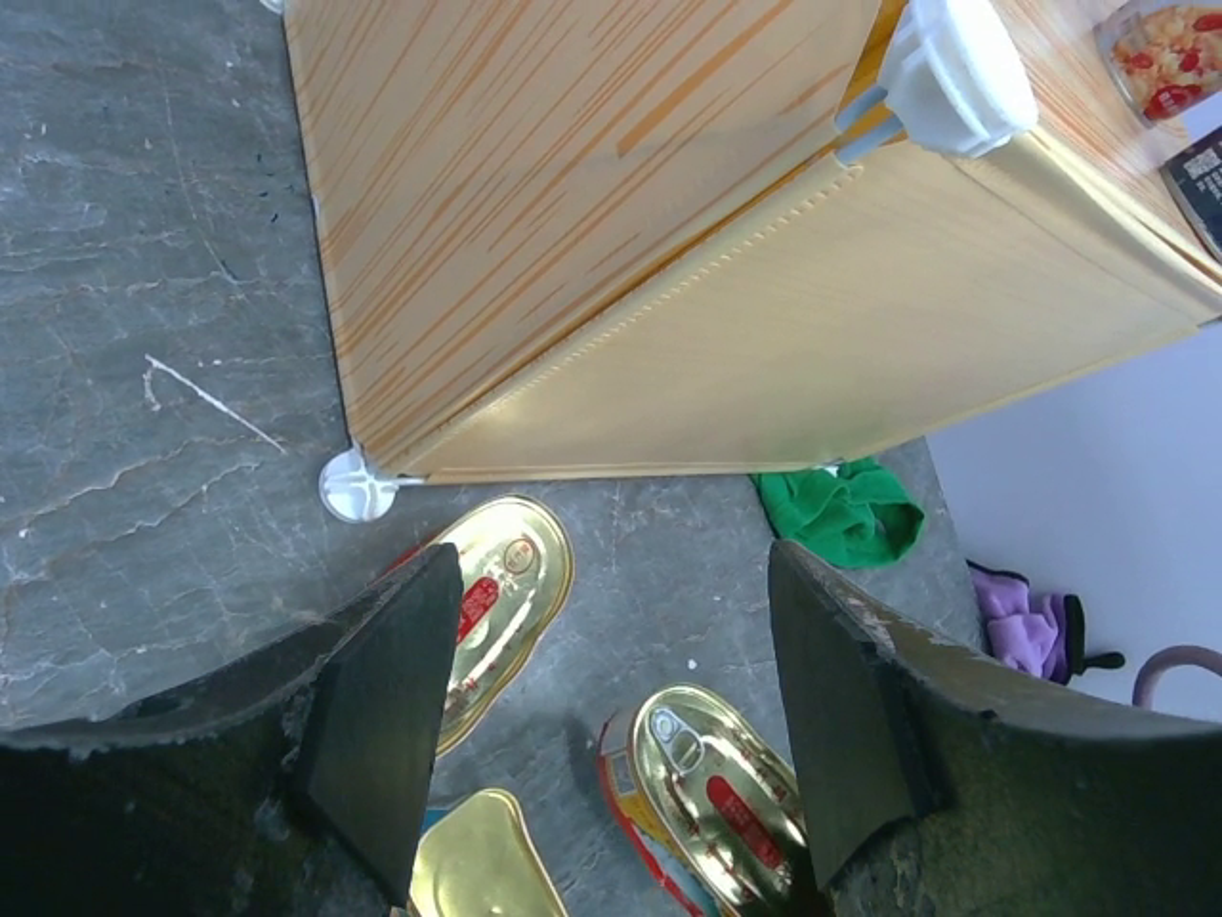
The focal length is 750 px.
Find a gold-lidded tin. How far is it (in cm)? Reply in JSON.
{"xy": [697, 788], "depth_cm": 34.3}
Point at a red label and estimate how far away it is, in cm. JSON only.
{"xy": [745, 822], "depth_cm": 34.0}
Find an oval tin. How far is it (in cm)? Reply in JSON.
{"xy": [516, 553], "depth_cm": 36.4}
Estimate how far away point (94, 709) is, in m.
0.267
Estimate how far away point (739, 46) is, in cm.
18.4
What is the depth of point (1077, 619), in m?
0.768
